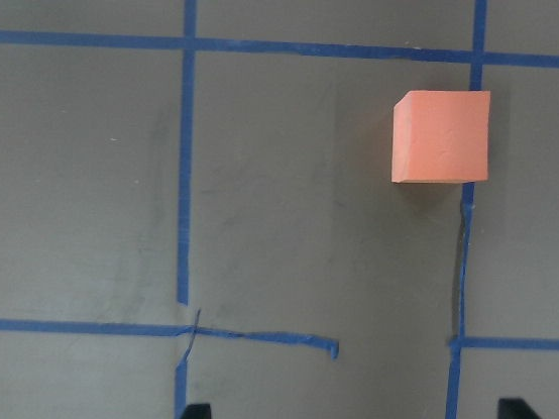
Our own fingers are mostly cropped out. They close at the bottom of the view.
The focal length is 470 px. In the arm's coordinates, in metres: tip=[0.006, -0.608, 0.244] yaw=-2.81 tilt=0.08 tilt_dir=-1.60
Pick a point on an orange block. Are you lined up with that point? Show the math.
Orange block: at (439, 125)
Going straight down, the gripper lands at: (326, 302)
Offset right in the image ≈ 0.081 m
Offset up in the image ≈ 0.134 m
Image right, in the arm's axes = (cos(yaw), sin(yaw)) = (cos(-2.81), sin(-2.81)) = (-0.946, -0.326)
Image up, in the arm's axes = (-sin(yaw), cos(yaw)) = (0.326, -0.946)
Move = offset right × image right + offset up × image up = 0.081 × (-0.946, -0.326) + 0.134 × (0.326, -0.946) = (-0.033, -0.153) m
Target = tip + move = (0.006, -0.608) + (-0.033, -0.153) = (-0.027, -0.761) m
Distance to move = √((-0.033)² + (-0.153)²) = 0.157 m
Lined up (within 0.02 m)? 0.157 ≥ 0.02, so no
